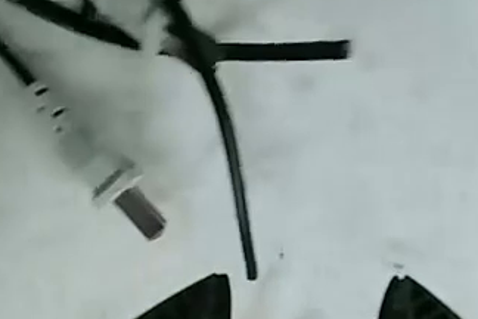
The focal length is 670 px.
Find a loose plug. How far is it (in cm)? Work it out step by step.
Pixel: (126, 198)
Edges: (30, 98), (162, 231)
Span in the image = sqrt((162 - 30)^2 + (231 - 98)^2) = 187 px
Actual span: about 5.3 cm
Distance from the camera = focal length * actual span / span in the image = 670 * 5.3 / 187 = 19.0 cm
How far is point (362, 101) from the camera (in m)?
0.197
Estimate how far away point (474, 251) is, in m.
0.216
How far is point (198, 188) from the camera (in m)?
0.202
